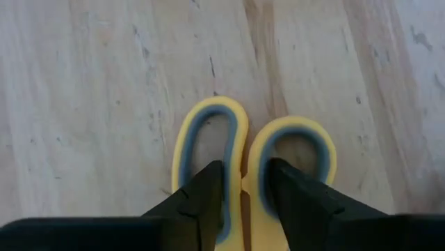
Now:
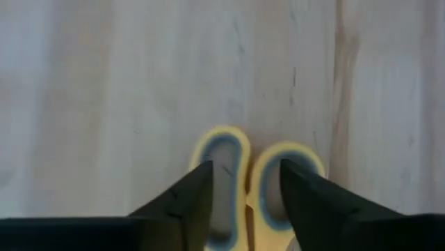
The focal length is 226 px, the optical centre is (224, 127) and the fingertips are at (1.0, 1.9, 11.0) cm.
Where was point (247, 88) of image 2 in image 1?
[163, 94]
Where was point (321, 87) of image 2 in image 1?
[244, 68]
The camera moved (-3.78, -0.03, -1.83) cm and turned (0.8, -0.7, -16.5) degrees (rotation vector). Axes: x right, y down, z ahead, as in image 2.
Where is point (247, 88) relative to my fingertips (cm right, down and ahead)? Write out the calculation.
Same point in image 1: (163, 94)
Lens distortion: small
With the camera's turn undone = (163, 94) rotated by (-0.8, 0.7, 16.5) degrees = (177, 82)
Shift in x = 177 - 247 = -70 px
Pixels from centre = 177 - 224 = -47 px
Depth = (focal length · move right - pixels from centre · move ahead) / shift = (226 · (-3.78) - (-47) · (-1.83)) / (-70) = (-854.28 - 86.01) / (-70) = -940.29 / (-70) = 13.4 cm
Right of the camera = (x - centre x) · depth / focal length = (247 - 224) · 13.4 / 226 = 1.4 cm
Down from the camera = (y - centre y) · depth / focal length = (88 - 127) · 13.4 / 226 = -2.3 cm
From the fingertips = (right, down, depth) - fingertips = (1.4, -2.3, 13.4) - (1.0, 1.9, 11.0) = (0.4, -4.2, 2.4) cm
Is that point where the fingertips would close? no
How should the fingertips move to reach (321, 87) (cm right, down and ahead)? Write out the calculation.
Same point in image 1: (244, 68)
Lens distortion: small
With the camera's turn undone = (244, 68) rotated by (-0.8, 0.7, 16.5) degrees = (262, 80)
Shift in x = 262 - 321 = -59 px
Pixels from centre = 262 - 224 = 38 px
Depth = (focal length · move right - pixels from centre · move ahead) / shift = (226 · (-3.78) - 38 · (-1.83)) / (-59) = (-854.28 - (-69.54)) / (-59) = -784.74 / (-59) = 13.3 cm
Right of the camera = (x - centre x) · depth / focal length = (321 - 224) · 13.3 / 226 = 5.7 cm
Down from the camera = (y - centre y) · depth / focal length = (87 - 127) · 13.3 / 226 = -2.4 cm
From the fingertips = (right, down, depth) - fingertips = (5.7, -2.4, 13.3) - (1.0, 1.9, 11.0) = (4.7, -4.3, 2.3) cm
Is that point where the fingertips would close? no
